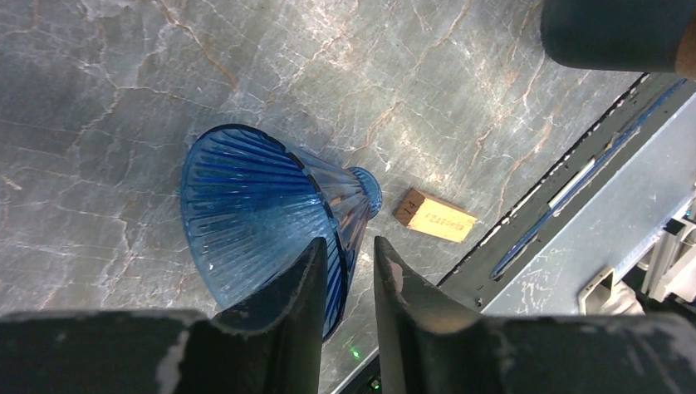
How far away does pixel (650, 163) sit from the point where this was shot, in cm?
About 46.8 cm

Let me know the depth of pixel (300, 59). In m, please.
About 0.162 m

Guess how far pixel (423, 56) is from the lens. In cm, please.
About 19.5 cm

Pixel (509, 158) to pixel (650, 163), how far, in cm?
About 32.4 cm

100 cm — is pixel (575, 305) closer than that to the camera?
Yes

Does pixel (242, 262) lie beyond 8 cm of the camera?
Yes

